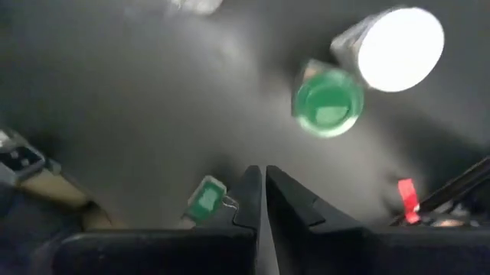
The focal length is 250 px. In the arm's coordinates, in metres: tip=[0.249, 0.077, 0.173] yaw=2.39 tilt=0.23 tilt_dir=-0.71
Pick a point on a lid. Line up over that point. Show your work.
Lid: at (329, 100)
Going straight down, the gripper lands at: (291, 94)
Error right in the picture ≈ 0.029 m
Error up in the picture ≈ 0.020 m (measured in the arm's xy plane; from this camera angle, the point appears below the landing spot)
Picture right, in the arm's axes = (cos(yaw), sin(yaw)) = (cos(2.39), sin(2.39)) = (-0.731, 0.683)
Picture up, in the arm's axes = (-sin(yaw), cos(yaw)) = (-0.683, -0.731)
Move = error right × picture right + error up × picture up = 0.029 × (-0.731, 0.683) + 0.020 × (-0.683, -0.731) = (-0.035, 0.005) m
Goal = tip + move = (0.249, 0.077) + (-0.035, 0.005) = (0.214, 0.082) m
Distance to move = √((-0.035)² + 0.005²) = 0.035 m
Lined up before moving (within 0.02 m)? 0.035 ≥ 0.02, so no
